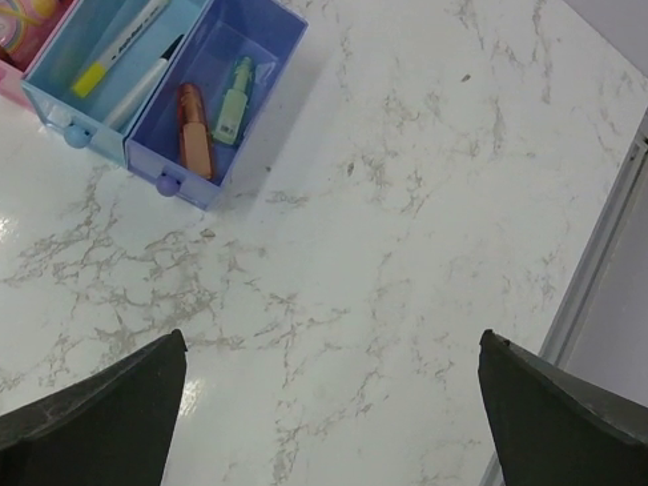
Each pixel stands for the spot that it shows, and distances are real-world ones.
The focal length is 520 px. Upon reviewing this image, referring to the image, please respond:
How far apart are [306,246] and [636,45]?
18.97 inches

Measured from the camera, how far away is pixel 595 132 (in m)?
0.612

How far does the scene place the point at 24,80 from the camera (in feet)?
1.189

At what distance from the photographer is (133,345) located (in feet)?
1.400

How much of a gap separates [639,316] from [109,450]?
0.594 metres

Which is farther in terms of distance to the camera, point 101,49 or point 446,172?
point 446,172

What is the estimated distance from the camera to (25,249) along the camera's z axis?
0.414 metres

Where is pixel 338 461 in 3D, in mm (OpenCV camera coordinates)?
(13, 199, 462)

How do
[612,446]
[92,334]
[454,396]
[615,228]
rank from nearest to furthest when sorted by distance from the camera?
[612,446]
[92,334]
[454,396]
[615,228]

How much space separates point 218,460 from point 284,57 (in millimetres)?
349

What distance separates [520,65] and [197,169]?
386 millimetres

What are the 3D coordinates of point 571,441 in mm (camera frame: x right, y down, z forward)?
(44, 35, 88)

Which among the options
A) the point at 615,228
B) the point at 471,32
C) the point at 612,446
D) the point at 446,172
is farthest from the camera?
the point at 615,228

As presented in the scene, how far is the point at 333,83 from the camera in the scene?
0.517 metres

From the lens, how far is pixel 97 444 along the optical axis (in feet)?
0.306

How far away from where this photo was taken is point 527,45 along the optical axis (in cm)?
59.9

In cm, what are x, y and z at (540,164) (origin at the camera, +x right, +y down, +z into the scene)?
(24.3, -8.8, 58.1)

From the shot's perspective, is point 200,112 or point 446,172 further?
point 446,172

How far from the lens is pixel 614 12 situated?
0.607 m

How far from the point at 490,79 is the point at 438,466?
0.412 m

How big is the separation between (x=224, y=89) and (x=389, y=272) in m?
0.226

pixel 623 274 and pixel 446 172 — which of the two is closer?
pixel 446 172

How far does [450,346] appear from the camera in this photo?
0.513 metres
